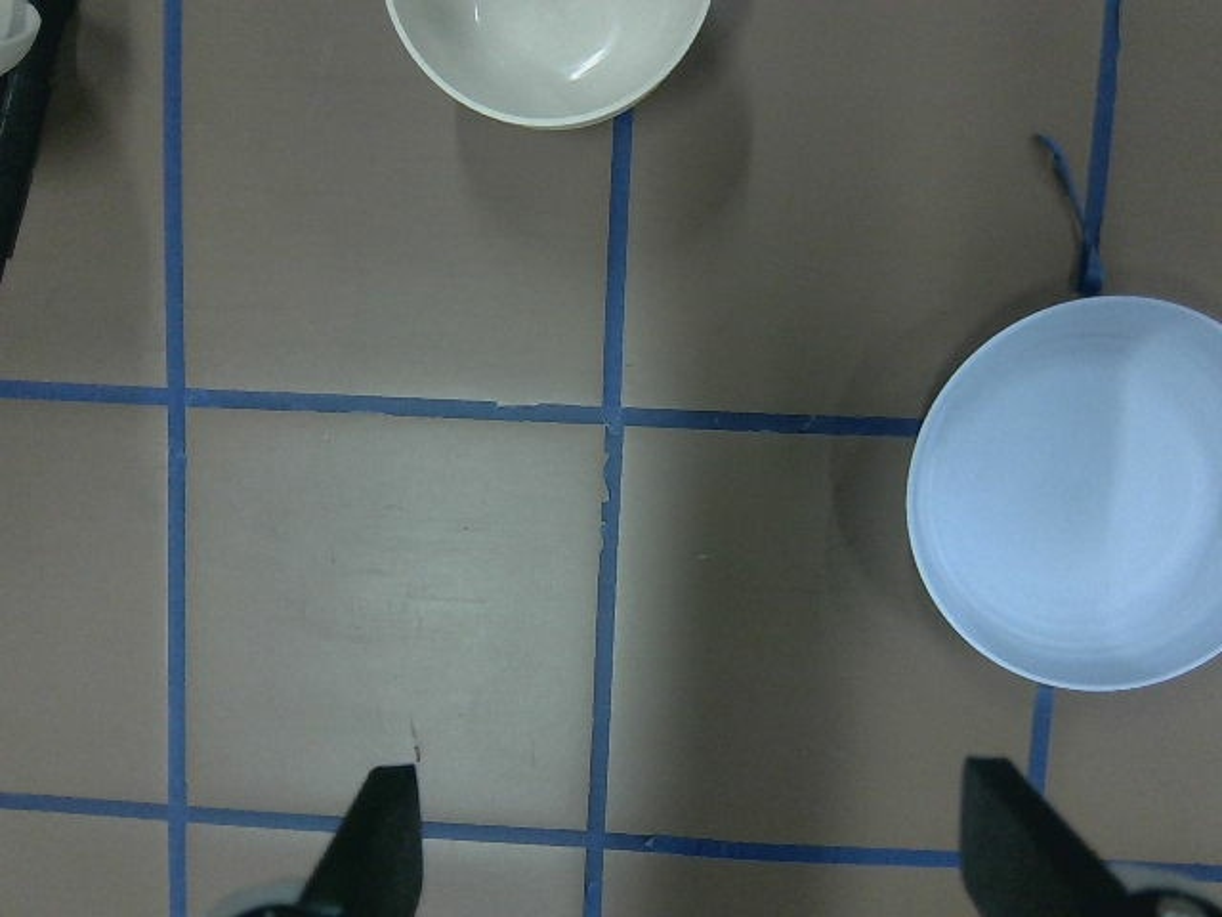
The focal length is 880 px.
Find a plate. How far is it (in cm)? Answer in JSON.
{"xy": [1079, 497], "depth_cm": 46.8}
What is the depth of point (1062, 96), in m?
0.449
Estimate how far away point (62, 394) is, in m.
0.486
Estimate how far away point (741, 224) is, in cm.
46.2
